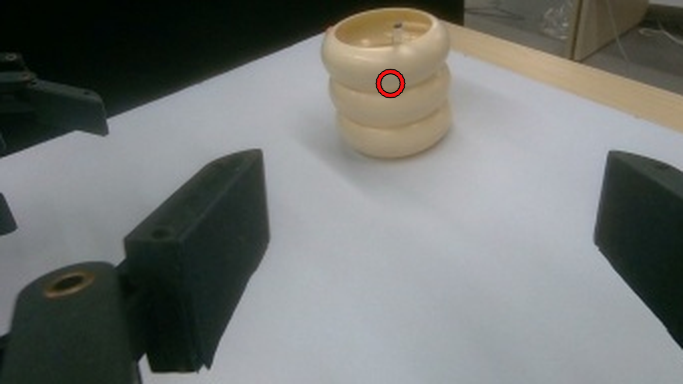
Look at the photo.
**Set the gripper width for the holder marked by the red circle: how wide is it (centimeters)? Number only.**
9.5

